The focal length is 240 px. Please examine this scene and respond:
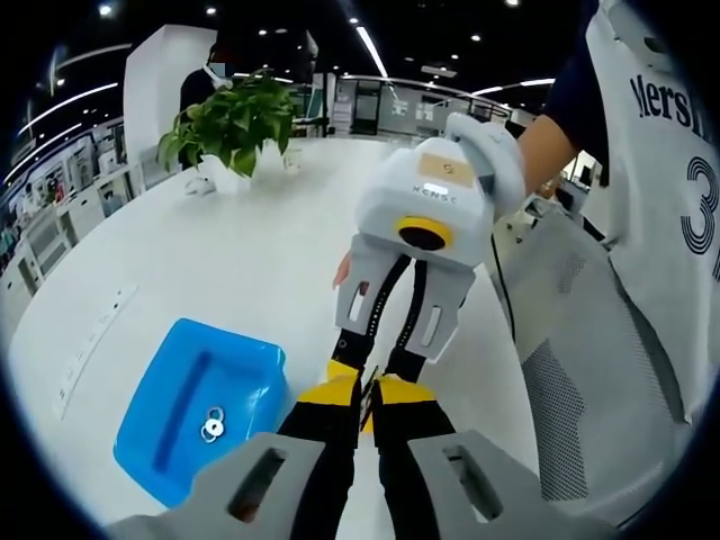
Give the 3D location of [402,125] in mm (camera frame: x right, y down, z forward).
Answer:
(1036, -4005, 5582)

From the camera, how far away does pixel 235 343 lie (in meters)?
0.18

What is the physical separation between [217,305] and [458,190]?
299mm

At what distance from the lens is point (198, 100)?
849mm

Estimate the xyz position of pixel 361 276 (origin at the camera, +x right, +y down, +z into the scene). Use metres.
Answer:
(-0.002, 0.003, 0.156)

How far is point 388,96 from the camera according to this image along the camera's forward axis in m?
5.15

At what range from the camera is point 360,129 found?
19.088ft

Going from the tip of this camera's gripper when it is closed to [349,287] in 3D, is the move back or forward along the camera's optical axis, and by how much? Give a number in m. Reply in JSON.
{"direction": "forward", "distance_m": 0.041}

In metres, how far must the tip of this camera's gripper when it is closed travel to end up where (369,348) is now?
0.04

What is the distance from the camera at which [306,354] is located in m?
0.23

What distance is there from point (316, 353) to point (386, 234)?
0.550ft

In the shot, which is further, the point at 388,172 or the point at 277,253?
the point at 277,253

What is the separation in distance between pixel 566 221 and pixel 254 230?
1.758ft

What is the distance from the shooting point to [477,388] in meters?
0.21

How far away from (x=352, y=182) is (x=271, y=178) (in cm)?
26.5

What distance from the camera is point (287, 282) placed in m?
0.31

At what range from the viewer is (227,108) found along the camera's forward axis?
0.40 metres

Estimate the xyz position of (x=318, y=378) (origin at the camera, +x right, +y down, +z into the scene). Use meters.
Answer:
(-0.044, 0.104, 0.211)

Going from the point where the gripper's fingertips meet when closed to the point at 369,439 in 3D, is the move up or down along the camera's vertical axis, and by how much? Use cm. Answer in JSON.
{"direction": "down", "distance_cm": 8.5}

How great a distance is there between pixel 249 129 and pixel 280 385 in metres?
0.48

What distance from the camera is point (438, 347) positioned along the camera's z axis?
13.9 cm

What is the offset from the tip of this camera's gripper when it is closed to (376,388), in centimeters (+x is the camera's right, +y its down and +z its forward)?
(0.2, -0.1, -0.9)

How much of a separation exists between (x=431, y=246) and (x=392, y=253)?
0.05 meters

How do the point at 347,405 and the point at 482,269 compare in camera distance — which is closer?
the point at 347,405

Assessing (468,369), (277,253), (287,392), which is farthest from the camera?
(277,253)

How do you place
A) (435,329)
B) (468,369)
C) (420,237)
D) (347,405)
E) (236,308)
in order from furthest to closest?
(236,308) → (468,369) → (435,329) → (420,237) → (347,405)

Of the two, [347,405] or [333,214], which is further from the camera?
[333,214]
